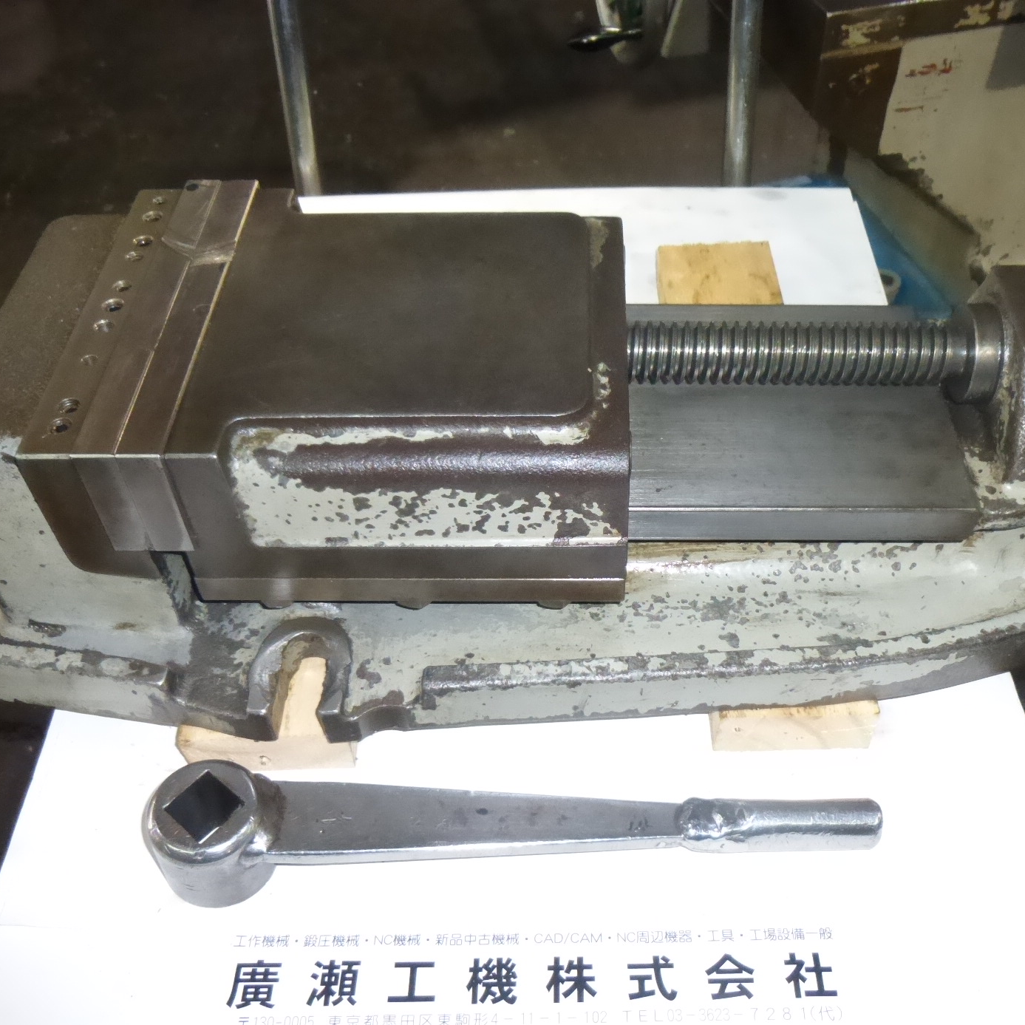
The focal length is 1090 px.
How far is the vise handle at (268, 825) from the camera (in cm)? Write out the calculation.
Endpoints: (141, 829), (882, 829)
True size ≈ 28.7 cm
Size in pixels = 882 − 141 = 741 px
Distance from the camera = focal length × true size ÷ size in pixels = 1090 × 28.7 ÷ 741 = 42.2 cm
